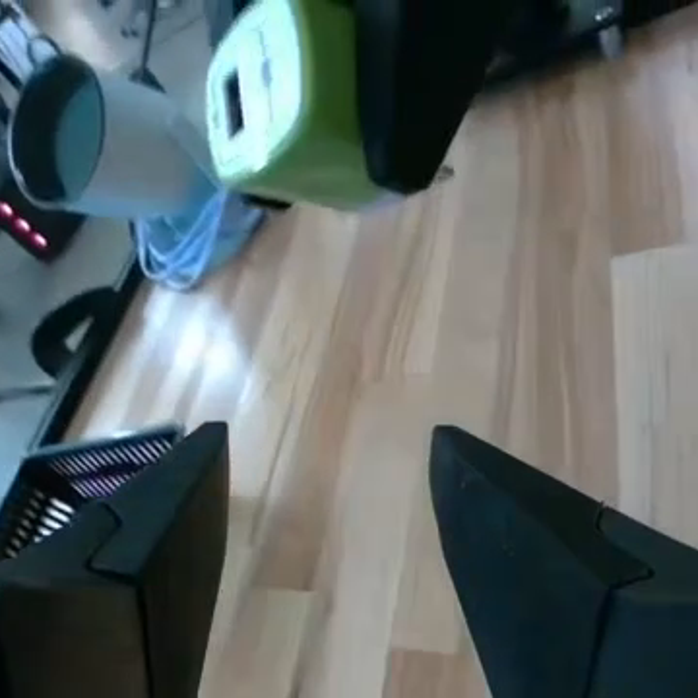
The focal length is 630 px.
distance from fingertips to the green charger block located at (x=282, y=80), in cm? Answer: Close to 6 cm.
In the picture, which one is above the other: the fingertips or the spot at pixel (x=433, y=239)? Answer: In the picture, the spot at pixel (x=433, y=239) is above the fingertips.
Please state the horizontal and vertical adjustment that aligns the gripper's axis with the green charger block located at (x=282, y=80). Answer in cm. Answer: The gripper should go 1 cm to the left and 6 cm up.
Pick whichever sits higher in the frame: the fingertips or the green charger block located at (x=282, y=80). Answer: The green charger block located at (x=282, y=80) is higher in the frame.
